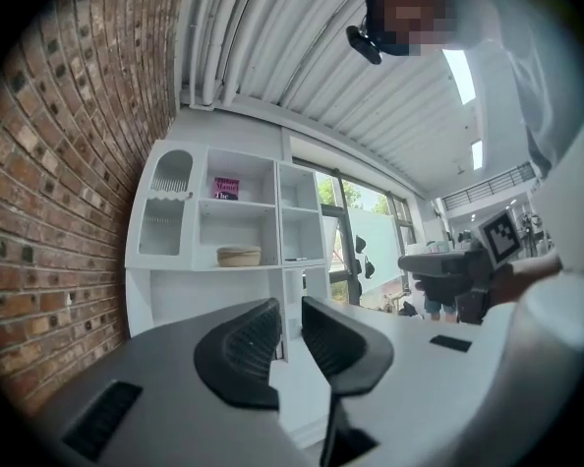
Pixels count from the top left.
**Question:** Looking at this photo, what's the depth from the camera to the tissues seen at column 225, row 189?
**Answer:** Approximately 863 millimetres.

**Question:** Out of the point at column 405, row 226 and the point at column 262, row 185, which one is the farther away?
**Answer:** Farther: the point at column 405, row 226

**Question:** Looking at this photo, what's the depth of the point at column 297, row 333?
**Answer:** That's 903 millimetres.

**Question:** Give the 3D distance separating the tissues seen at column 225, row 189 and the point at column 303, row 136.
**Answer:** approx 1229 millimetres

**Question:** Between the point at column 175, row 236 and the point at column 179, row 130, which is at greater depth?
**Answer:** That would be the point at column 179, row 130.

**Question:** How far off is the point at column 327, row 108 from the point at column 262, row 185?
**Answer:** I get 1325 millimetres.

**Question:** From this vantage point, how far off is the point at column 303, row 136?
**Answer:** 1540 millimetres.

